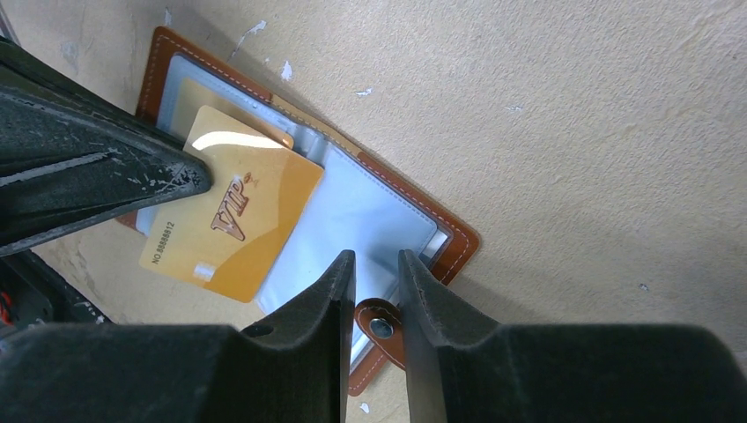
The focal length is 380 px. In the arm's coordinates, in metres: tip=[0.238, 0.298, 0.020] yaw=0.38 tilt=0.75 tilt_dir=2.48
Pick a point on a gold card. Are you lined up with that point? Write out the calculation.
Gold card: at (221, 229)
Going straight down, the gripper lands at: (385, 250)
Error right in the image ≈ -0.072 m
Error up in the image ≈ 0.004 m
Image right, in the arm's axes = (cos(yaw), sin(yaw)) = (cos(0.38), sin(0.38)) = (0.929, 0.371)
Image up, in the arm's axes = (-sin(yaw), cos(yaw)) = (-0.371, 0.929)
Move = error right · image right + error up · image up = -0.072 · (0.929, 0.371) + 0.004 · (-0.371, 0.929) = (-0.068, -0.023) m
Target = tip + move = (0.238, 0.298) + (-0.068, -0.023) = (0.170, 0.275) m
Length of the move = √((-0.068)² + (-0.023)²) = 0.072 m
Lined up (within 0.02 m)? 0.072 ≥ 0.02, so no
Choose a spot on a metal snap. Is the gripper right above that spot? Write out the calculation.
Metal snap: at (380, 326)
Going straight down, the gripper lands at: (385, 250)
Error right in the image ≈ 0.004 m
Error up in the image ≈ -0.028 m
Image right, in the arm's axes = (cos(yaw), sin(yaw)) = (cos(0.38), sin(0.38)) = (0.929, 0.371)
Image up, in the arm's axes = (-sin(yaw), cos(yaw)) = (-0.371, 0.929)
Move = error right · image right + error up · image up = 0.004 · (0.929, 0.371) + (-0.028) · (-0.371, 0.929) = (0.014, -0.025) m
Target = tip + move = (0.238, 0.298) + (0.014, -0.025) = (0.252, 0.273) m
Length of the move = √(0.014² + (-0.025)²) = 0.029 m
Lined up (within 0.02 m)? 0.029 ≥ 0.02, so no
